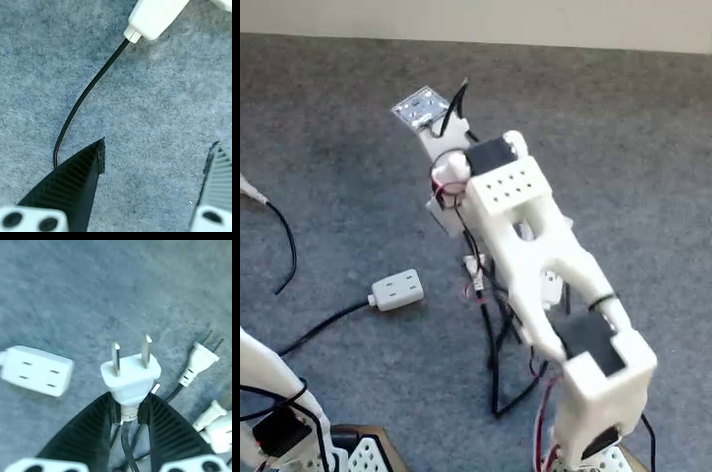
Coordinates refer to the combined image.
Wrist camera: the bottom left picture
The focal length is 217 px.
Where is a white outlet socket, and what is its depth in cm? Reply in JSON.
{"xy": [35, 370], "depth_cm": 17.0}
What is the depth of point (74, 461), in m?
0.08
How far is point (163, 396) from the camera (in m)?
0.20
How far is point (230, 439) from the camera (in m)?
0.19
